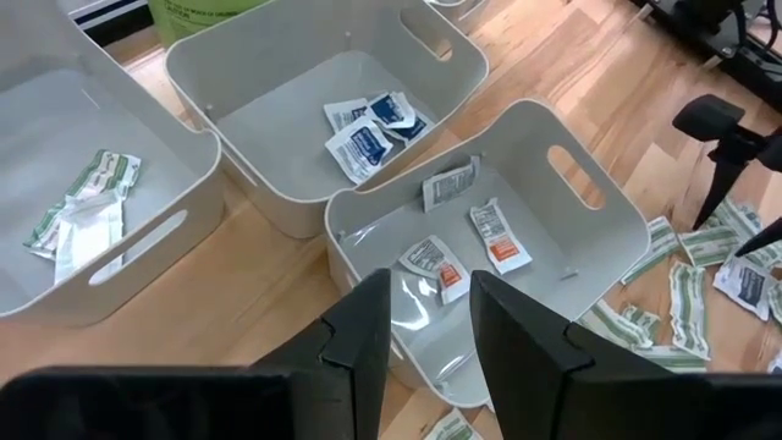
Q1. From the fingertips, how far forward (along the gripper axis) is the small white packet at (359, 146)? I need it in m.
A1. 0.226

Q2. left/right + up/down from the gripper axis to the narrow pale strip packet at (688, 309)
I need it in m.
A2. 0.249 to the right and 0.134 down

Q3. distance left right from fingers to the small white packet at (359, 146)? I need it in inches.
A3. 1.5 to the left

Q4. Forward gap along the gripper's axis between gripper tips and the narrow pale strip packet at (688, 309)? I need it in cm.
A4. 20.2

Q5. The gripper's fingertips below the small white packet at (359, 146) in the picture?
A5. yes

